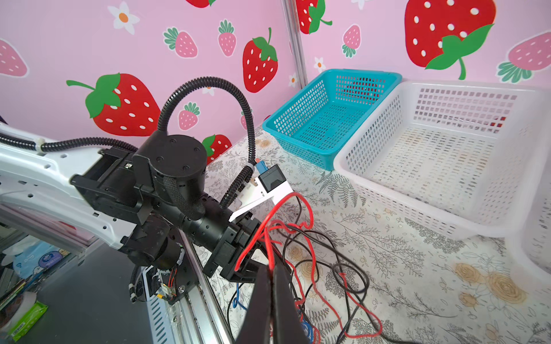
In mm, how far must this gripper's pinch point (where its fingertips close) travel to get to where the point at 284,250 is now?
342

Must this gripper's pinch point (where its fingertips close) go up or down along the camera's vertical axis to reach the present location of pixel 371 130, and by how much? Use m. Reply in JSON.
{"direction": "up", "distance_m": 0.133}

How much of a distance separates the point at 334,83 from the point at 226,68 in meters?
0.39

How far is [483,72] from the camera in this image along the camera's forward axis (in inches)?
17.64

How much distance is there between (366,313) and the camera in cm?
31.3

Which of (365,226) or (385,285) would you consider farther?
(365,226)

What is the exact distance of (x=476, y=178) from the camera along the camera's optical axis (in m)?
0.39

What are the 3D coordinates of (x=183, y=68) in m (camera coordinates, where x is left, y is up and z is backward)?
(0.281, 0.292, -0.610)

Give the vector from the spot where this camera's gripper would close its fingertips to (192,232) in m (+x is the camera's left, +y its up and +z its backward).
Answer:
(0.102, -0.029, -0.156)

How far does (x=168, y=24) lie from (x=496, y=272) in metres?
0.87

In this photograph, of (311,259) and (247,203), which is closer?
(247,203)

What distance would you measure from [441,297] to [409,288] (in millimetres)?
41

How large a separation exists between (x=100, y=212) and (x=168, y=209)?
20.5 cm

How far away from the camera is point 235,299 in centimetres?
38.7

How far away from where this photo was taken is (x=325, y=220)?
44.0 centimetres

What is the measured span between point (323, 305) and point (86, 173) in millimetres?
396

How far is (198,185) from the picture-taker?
218mm

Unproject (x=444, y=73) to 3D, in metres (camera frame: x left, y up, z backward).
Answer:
(-0.451, 0.229, -0.502)

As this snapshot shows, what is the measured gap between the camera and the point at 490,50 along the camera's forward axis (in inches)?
16.53

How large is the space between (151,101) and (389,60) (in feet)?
2.42

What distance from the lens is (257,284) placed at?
0.258 ft

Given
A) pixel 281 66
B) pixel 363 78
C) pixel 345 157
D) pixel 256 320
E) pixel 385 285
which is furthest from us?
pixel 281 66

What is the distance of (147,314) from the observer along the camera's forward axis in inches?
16.53

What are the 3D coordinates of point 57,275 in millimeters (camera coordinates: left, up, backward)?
(643, -305, -578)

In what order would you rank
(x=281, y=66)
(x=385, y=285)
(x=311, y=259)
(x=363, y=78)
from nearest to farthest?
(x=385, y=285)
(x=311, y=259)
(x=363, y=78)
(x=281, y=66)

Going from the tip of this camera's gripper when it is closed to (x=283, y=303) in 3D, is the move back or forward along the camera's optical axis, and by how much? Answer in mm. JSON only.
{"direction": "back", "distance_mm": 26}

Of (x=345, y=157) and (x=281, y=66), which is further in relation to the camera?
(x=281, y=66)
